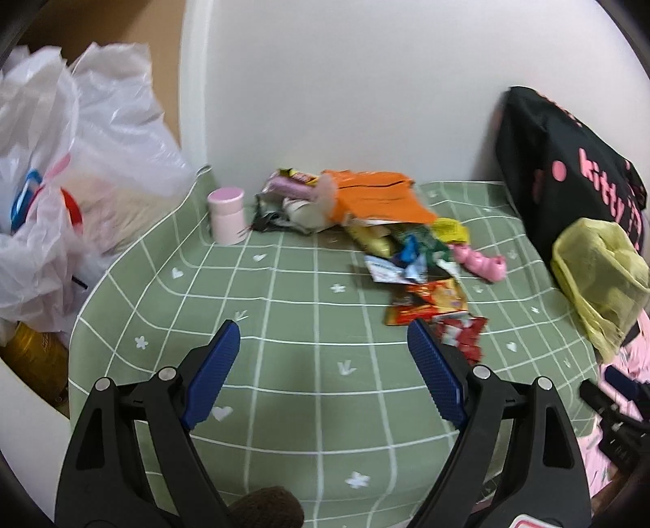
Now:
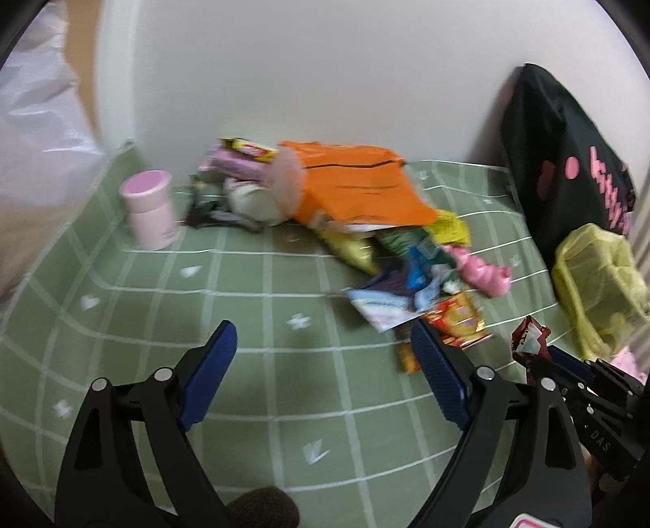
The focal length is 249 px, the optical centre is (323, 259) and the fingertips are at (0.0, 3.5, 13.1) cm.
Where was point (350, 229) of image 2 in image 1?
[367, 223]
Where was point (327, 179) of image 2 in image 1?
[354, 194]
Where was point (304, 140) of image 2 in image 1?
[339, 169]
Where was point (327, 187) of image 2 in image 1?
[353, 199]
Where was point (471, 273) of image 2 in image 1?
[471, 264]
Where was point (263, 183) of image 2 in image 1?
[310, 200]
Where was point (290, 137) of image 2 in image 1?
[328, 166]
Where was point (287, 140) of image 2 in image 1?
[327, 169]
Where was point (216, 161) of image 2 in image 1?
[275, 185]
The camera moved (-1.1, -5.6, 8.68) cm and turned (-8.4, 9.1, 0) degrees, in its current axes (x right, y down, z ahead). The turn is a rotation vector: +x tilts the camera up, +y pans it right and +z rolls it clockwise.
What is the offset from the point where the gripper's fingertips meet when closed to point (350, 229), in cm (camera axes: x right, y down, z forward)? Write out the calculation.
Match in image 1: (367, 223)
Lens distortion: small
Without the rotation = (367, 223) rotated by (8.4, -9.1, 0) degrees = (328, 185)
Parallax in y = 185 - 229 = -44 px
Pixels from centre = 185 - 259 = -74 px
Depth = (focal length * move down - pixels from centre * move ahead) / parallax = (249 * (-5.6) - (-74) * 8.68) / (-44) = (-1394.4 - (-642.32)) / (-44) = -752.08 / (-44) = 17.1 cm
Right of the camera = (x - centre x) * depth / focal length = (350 - 323) * 17.1 / 249 = 1.9 cm
Down from the camera = (y - centre y) * depth / focal length = (229 - 259) * 17.1 / 249 = -2.1 cm
From the fingertips = (right, down, depth) - fingertips = (1.9, -2.1, 17.1) - (0.0, 3.5, 13.1) = (1.9, -5.6, 4.0) cm
Would the fingertips close on that exact spot? no
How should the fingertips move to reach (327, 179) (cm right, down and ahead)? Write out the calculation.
Match in image 1: (354, 194)
Lens distortion: small
Without the rotation = (354, 194) rotated by (8.4, -9.1, 0) degrees = (315, 154)
Parallax in y = 154 - 179 = -25 px
Pixels from centre = 154 - 259 = -105 px
Depth = (focal length * move down - pixels from centre * move ahead) / parallax = (249 * (-5.6) - (-105) * 8.68) / (-25) = (-1394.4 - (-911.4)) / (-25) = -483 / (-25) = 19.3 cm
Right of the camera ≈ 0.3 cm
Down from the camera ≈ -6.4 cm
From the fingertips = (right, down, depth) - fingertips = (0.3, -6.4, 19.3) - (0.0, 3.5, 13.1) = (0.3, -9.9, 6.2) cm
Would the fingertips close on that exact spot? no
